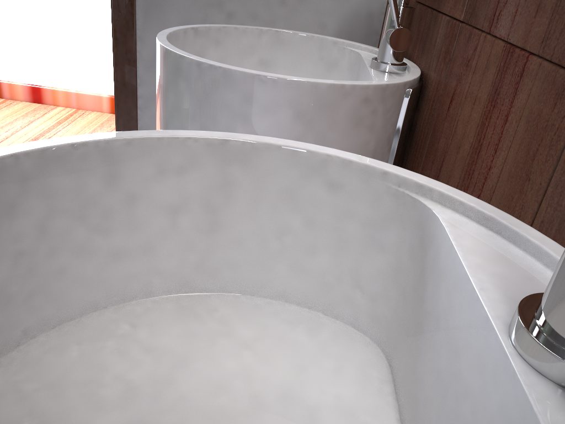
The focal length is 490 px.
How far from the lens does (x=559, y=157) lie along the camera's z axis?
0.35 m

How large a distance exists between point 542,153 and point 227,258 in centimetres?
27

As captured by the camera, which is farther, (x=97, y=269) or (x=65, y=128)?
(x=65, y=128)

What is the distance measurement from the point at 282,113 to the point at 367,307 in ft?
0.96

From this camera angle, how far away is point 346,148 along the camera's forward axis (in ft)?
2.16

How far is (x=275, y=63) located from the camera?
977 mm

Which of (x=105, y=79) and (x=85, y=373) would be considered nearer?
(x=85, y=373)

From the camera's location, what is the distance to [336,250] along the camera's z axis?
0.42m

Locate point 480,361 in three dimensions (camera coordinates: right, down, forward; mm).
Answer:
(100, 76, 248)

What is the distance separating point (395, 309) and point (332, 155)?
0.44ft

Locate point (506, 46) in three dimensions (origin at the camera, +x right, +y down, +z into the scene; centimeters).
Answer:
(21, -16, 46)

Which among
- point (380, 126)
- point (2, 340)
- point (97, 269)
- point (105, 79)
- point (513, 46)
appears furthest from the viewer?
point (105, 79)

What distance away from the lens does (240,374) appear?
38 cm

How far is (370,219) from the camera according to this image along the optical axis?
0.39 m

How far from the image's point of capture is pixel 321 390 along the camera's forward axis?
0.37 meters

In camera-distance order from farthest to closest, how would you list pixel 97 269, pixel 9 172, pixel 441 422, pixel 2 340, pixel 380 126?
pixel 380 126
pixel 97 269
pixel 2 340
pixel 9 172
pixel 441 422

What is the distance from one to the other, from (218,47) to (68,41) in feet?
7.50

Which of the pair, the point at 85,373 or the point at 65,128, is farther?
the point at 65,128

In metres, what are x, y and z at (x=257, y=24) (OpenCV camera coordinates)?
(-0.06, -0.46, 1.21)

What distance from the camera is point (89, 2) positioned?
2.70 metres

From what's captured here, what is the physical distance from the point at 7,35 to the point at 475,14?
2982 millimetres

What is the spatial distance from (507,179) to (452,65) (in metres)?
0.25

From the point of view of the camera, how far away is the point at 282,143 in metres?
0.40
